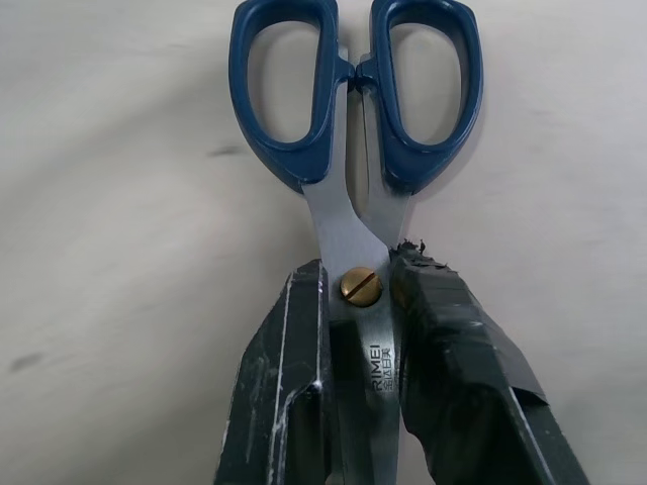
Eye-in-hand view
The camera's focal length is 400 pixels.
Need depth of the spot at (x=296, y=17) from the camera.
About 0.123 m.

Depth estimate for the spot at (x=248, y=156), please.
About 0.115 m.

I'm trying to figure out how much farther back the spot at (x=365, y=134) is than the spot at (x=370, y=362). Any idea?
About 0.025 m.

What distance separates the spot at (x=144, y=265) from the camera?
About 0.103 m.

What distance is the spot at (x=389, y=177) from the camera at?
About 0.105 m.

